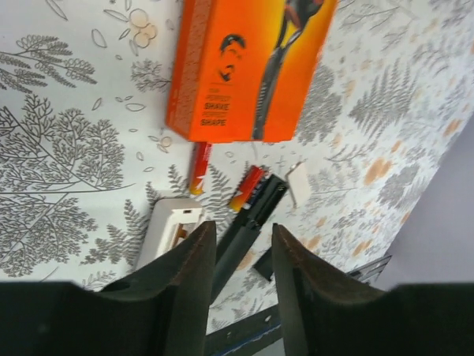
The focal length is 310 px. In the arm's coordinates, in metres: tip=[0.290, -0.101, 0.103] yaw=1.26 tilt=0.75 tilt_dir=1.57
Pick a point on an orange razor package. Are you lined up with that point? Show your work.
Orange razor package: pixel (248, 54)
Going straight down, the gripper lands at: (155, 157)
Gap right in the picture ≈ 0.058 m
Gap up in the picture ≈ 0.059 m
Picture right, in the arm's axes = (cos(yaw), sin(yaw)) = (cos(1.26), sin(1.26)) = (0.306, 0.952)
Picture up, in the arm's axes = (-sin(yaw), cos(yaw)) = (-0.952, 0.306)
Move = gap right · picture right + gap up · picture up = 0.058 · (0.306, 0.952) + 0.059 · (-0.952, 0.306) = (-0.038, 0.073) m
New position = tip + move = (0.290, -0.101) + (-0.038, 0.073) = (0.252, -0.028) m
Distance to move = √((-0.038)² + 0.073²) = 0.082 m
Lined up (within 0.02 m)? 0.082 ≥ 0.02, so no
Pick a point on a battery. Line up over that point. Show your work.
Battery: pixel (255, 175)
Going straight down, the gripper lands at: (155, 157)
Gap right in the picture ≈ 0.081 m
Gap up in the picture ≈ -0.047 m
Picture right, in the arm's axes = (cos(yaw), sin(yaw)) = (cos(1.26), sin(1.26)) = (0.306, 0.952)
Picture up, in the arm's axes = (-sin(yaw), cos(yaw)) = (-0.952, 0.306)
Move = gap right · picture right + gap up · picture up = 0.081 · (0.306, 0.952) + (-0.047) · (-0.952, 0.306) = (0.070, 0.063) m
New position = tip + move = (0.290, -0.101) + (0.070, 0.063) = (0.360, -0.038) m
Distance to move = √(0.070² + 0.063²) = 0.094 m
Lined up to begin with (within 0.02 m)? 0.094 ≥ 0.02, so no
